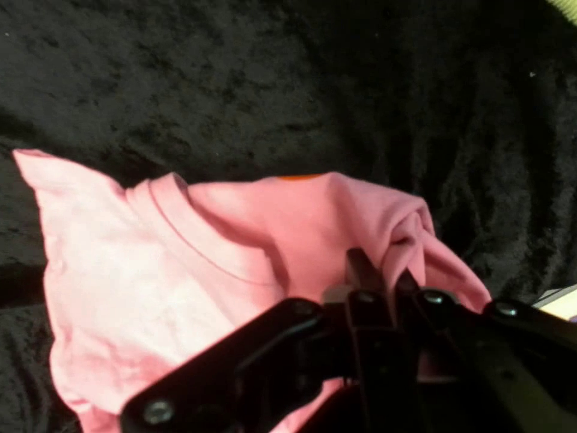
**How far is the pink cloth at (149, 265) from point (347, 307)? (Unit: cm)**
around 12.1 centimetres

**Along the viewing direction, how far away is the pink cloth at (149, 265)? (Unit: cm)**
around 21.1 centimetres

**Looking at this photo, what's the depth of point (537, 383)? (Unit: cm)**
around 8.5 centimetres

